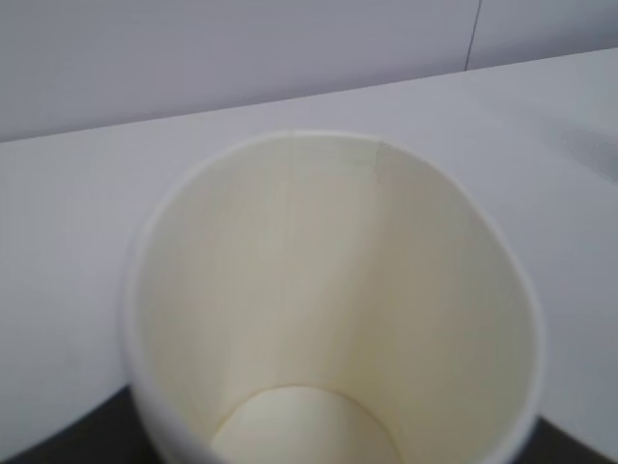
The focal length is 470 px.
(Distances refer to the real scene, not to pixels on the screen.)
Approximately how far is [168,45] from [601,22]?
0.474 m

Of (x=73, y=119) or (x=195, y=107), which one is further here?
(x=195, y=107)

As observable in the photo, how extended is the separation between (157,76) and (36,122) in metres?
0.076

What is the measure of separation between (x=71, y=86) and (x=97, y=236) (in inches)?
5.13

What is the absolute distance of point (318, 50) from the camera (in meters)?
0.360

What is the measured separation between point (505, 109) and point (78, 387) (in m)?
0.328

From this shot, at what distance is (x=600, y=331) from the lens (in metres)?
0.170

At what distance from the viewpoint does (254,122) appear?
0.311 meters

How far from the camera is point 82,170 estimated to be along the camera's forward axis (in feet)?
0.805

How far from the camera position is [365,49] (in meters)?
0.383

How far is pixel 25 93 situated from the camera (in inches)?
10.75

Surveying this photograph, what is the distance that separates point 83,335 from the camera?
15.5cm

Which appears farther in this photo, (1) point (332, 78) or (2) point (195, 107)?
(1) point (332, 78)

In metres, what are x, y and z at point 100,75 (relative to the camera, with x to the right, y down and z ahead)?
(-0.126, -0.085, 0.289)

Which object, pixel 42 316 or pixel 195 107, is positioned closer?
pixel 42 316

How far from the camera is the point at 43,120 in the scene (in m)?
0.285

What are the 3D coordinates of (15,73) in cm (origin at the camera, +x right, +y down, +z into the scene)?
(-16.2, -7.9, 26.5)

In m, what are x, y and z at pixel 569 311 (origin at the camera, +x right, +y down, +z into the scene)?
(0.096, 0.035, 0.177)

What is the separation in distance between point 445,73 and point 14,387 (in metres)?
0.416

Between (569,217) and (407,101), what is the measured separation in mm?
163

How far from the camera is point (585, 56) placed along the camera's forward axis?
0.488 meters

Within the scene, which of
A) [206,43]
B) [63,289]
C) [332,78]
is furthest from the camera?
[332,78]

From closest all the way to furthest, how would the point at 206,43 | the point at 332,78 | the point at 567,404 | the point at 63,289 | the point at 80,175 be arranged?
the point at 567,404 < the point at 63,289 < the point at 80,175 < the point at 206,43 < the point at 332,78
